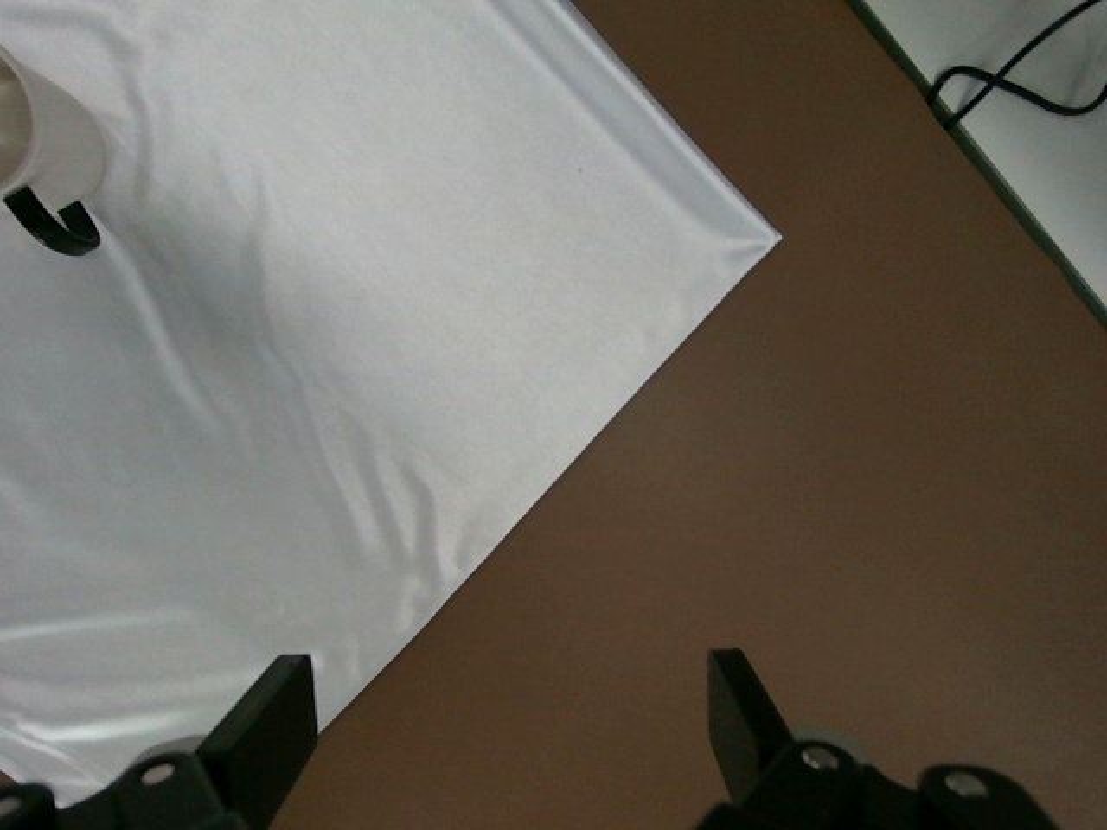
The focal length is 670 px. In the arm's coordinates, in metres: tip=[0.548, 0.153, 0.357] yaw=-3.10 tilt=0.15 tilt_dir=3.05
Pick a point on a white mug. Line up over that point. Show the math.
White mug: at (52, 142)
Spot straight below the gripper: (467, 433)
Gap right in the image ≈ -0.236 m
Gap up in the image ≈ 0.193 m
Image right, in the arm's axes = (cos(yaw), sin(yaw)) = (cos(-3.10), sin(-3.10)) = (-0.999, -0.042)
Image up, in the arm's axes = (-sin(yaw), cos(yaw)) = (0.042, -0.999)
Move = gap right × image right + gap up × image up = -0.236 × (-0.999, -0.042) + 0.193 × (0.042, -0.999) = (0.244, -0.183) m
Target = tip + move = (0.548, 0.153) + (0.244, -0.183) = (0.792, -0.030) m
Distance to move = √(0.244² + (-0.183)²) = 0.305 m
Lined up before moving (within 0.02 m)? 0.305 ≥ 0.02, so no
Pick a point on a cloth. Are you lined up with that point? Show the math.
Cloth: at (409, 234)
Spot straight below the gripper: (467, 433)
Gap right in the image ≈ -0.038 m
Gap up in the image ≈ 0.150 m
Image right, in the arm's axes = (cos(yaw), sin(yaw)) = (cos(-3.10), sin(-3.10)) = (-0.999, -0.042)
Image up, in the arm's axes = (-sin(yaw), cos(yaw)) = (0.042, -0.999)
Move = gap right × image right + gap up × image up = -0.038 × (-0.999, -0.042) + 0.150 × (0.042, -0.999) = (0.044, -0.148) m
Target = tip + move = (0.548, 0.153) + (0.044, -0.148) = (0.592, 0.005) m
Distance to move = √(0.044² + (-0.148)²) = 0.154 m
Lined up (within 0.02 m)? 0.154 ≥ 0.02, so no
